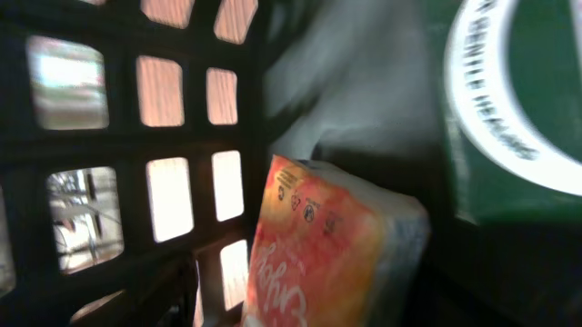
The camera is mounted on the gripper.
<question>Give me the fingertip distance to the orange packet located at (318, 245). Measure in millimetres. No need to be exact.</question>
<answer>23 mm</answer>
